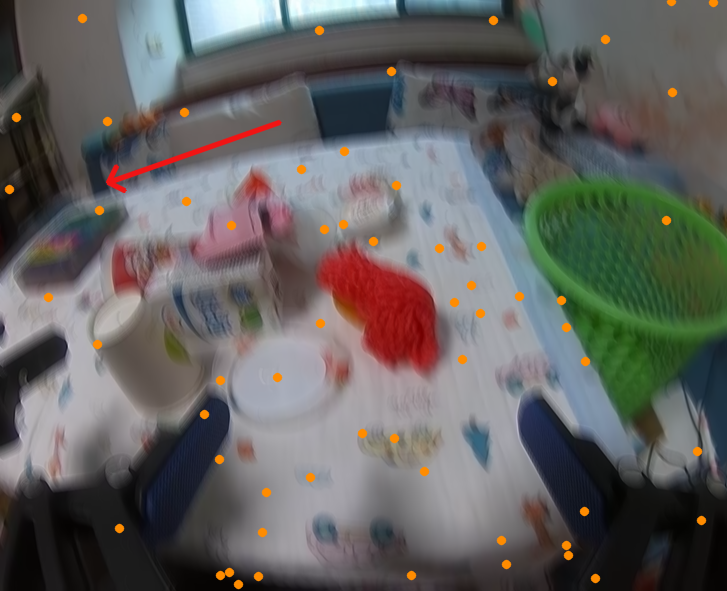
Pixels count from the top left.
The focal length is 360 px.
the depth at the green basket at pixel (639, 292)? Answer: 41.0 centimetres
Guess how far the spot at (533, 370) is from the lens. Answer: 23.5 centimetres
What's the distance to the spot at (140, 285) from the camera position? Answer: 29.1 centimetres
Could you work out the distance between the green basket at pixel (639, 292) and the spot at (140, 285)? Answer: 62.3 centimetres
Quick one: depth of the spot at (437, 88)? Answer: 113.6 centimetres
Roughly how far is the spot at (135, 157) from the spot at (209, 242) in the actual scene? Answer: 143.2 centimetres
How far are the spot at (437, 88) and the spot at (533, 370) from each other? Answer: 122.2 centimetres
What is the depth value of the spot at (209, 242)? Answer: 26.2 centimetres
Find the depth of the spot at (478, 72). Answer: 127.1 centimetres
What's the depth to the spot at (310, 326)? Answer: 30.0 centimetres
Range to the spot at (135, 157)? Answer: 124.8 centimetres
